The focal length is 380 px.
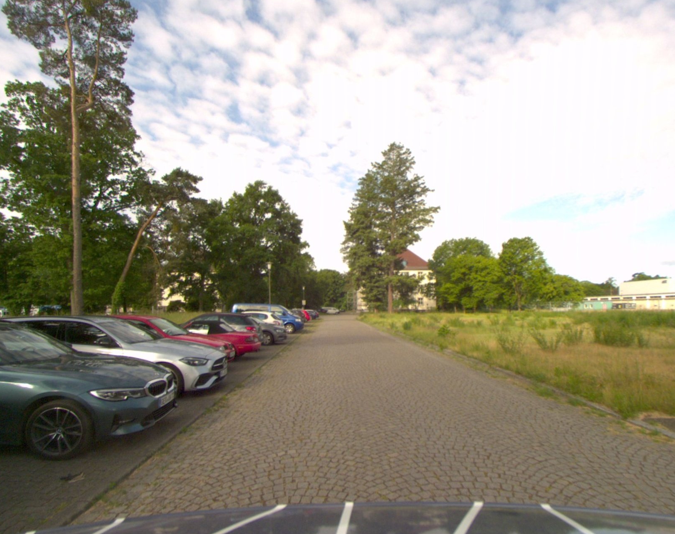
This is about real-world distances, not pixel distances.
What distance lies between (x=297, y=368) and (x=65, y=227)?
1832 inches

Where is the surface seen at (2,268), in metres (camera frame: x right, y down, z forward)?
(-51.79, 0.50, 61.58)

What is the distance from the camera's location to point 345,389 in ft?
24.8

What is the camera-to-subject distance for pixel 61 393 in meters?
4.02

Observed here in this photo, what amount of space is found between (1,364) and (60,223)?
45.1 metres

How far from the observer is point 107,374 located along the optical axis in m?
4.93

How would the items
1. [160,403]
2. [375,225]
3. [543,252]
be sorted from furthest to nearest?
[375,225] → [543,252] → [160,403]

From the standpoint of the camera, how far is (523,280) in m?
51.5

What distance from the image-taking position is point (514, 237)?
2226 inches

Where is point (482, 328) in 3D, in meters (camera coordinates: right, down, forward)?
(9.41, 4.01, 24.08)

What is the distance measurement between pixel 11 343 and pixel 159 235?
49320 mm

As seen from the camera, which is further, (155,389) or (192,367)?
(192,367)

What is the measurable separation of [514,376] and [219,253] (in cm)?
5940

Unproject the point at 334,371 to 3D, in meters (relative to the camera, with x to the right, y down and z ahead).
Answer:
(-0.06, 2.74, 9.80)

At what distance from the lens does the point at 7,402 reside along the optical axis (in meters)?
3.88

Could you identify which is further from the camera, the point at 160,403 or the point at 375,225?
the point at 375,225

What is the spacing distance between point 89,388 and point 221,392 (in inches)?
155

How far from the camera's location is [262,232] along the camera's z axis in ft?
237

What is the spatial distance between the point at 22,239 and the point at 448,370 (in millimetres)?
77583

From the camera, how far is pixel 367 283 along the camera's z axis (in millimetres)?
66102

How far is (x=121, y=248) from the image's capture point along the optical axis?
2039 inches

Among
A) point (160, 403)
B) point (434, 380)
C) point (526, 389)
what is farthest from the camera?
point (434, 380)

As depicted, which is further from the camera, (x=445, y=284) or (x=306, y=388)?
(x=445, y=284)
